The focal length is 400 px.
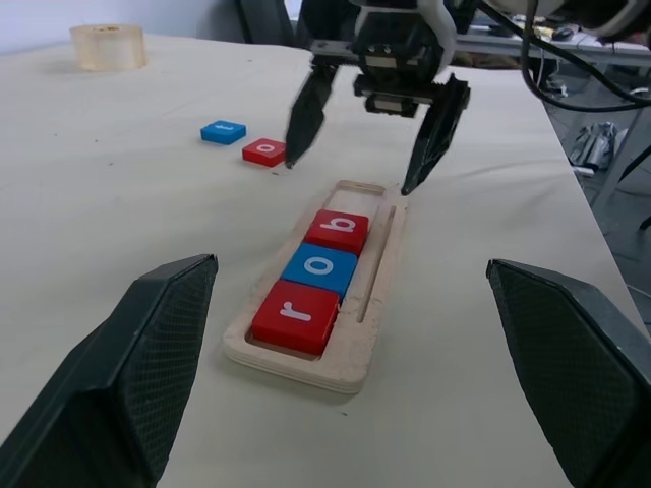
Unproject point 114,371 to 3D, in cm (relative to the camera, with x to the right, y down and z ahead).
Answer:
(-3.0, 1.8, 5.7)

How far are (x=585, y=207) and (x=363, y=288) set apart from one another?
0.640 ft

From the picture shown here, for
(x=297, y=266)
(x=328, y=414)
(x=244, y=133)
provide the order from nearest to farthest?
(x=328, y=414) < (x=297, y=266) < (x=244, y=133)

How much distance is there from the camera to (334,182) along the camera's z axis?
27.1cm

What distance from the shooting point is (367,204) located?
245 millimetres

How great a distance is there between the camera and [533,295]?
0.267 feet

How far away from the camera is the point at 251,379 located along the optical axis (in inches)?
5.82

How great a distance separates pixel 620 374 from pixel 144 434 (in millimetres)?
74

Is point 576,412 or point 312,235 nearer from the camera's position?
point 576,412

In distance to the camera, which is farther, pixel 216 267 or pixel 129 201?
pixel 129 201

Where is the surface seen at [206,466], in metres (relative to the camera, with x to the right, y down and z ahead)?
(-0.034, 0.063, 0.114)

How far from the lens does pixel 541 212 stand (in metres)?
0.262

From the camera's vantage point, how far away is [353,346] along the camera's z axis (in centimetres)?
15.3

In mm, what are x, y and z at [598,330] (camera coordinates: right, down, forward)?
(44, 14, 64)

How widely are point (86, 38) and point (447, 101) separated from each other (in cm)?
49.8

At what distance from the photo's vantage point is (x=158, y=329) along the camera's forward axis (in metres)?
0.067

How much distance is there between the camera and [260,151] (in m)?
0.299

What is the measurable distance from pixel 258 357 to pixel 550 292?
10.4 centimetres

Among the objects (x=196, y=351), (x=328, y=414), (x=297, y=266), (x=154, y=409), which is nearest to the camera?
(x=154, y=409)

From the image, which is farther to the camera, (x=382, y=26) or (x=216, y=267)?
(x=382, y=26)

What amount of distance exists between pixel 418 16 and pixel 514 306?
0.588ft

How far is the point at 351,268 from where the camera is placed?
0.612 feet

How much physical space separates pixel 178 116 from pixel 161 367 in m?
0.373
